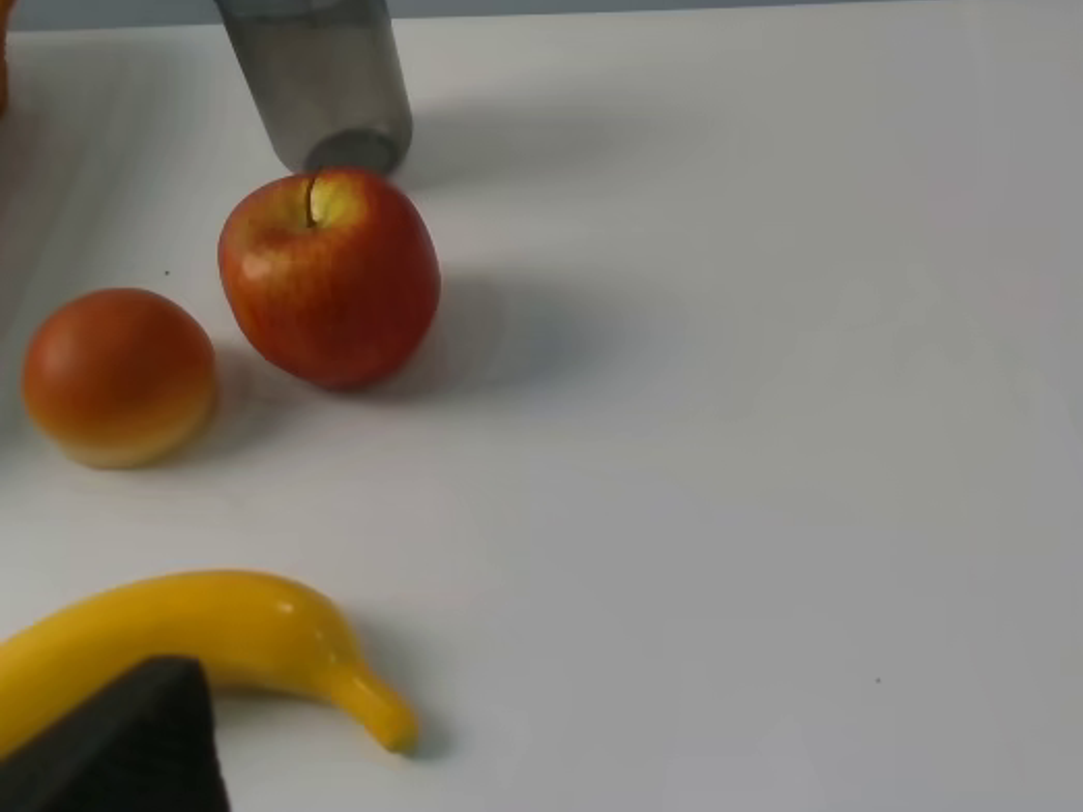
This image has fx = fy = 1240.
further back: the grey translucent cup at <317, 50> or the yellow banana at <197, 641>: the grey translucent cup
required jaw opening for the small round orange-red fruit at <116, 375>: 6.4 centimetres
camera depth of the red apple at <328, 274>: 43.9 centimetres
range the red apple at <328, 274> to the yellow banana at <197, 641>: 13.3 centimetres
